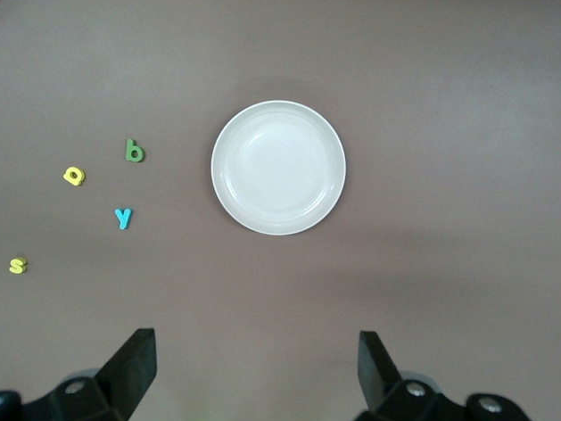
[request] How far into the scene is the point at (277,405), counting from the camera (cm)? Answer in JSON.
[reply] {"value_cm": 61.8}
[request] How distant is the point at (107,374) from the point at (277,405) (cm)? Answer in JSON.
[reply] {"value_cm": 58.8}
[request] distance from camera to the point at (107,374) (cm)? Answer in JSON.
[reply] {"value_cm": 11.4}
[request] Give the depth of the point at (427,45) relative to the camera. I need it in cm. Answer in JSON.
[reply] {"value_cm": 50.0}
